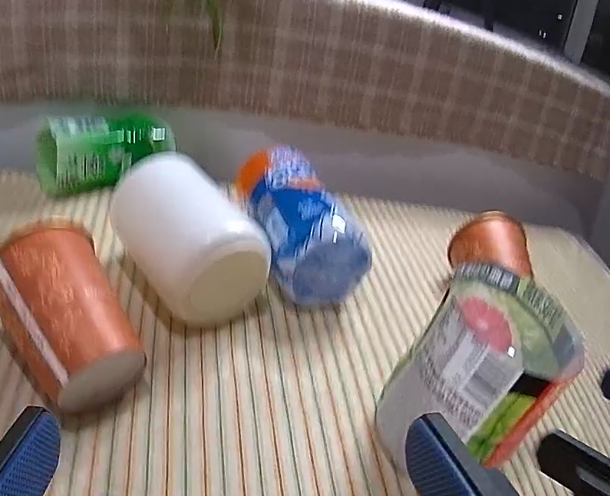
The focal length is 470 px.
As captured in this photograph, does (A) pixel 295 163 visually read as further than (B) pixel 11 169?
No

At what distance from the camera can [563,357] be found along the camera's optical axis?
0.173 metres

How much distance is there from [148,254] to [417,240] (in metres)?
0.262

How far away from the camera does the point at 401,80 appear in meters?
0.456

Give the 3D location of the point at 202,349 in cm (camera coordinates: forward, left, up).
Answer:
(26.6, 5.9, -5.9)

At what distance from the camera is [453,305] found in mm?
201

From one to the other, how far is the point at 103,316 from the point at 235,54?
296mm

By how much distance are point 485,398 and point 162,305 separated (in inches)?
7.85

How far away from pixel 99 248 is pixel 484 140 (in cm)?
43.5

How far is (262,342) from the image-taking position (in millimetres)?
284

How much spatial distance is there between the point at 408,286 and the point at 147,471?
0.248 meters

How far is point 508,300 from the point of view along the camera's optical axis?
0.192 m

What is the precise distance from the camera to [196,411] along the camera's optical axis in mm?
231

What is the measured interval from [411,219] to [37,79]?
38.5cm

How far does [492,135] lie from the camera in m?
0.521

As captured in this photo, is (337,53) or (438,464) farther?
(337,53)

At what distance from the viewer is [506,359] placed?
6.92 inches

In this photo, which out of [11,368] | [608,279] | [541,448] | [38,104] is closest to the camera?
[541,448]

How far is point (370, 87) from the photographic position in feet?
1.489

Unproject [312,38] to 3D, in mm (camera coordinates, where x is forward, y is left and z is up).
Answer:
(412, -13, 195)

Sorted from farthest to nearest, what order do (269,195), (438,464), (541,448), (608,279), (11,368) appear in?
(608,279) → (269,195) → (11,368) → (541,448) → (438,464)

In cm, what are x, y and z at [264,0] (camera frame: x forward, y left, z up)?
(38.3, 2.8, 22.2)

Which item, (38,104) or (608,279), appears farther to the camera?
(608,279)
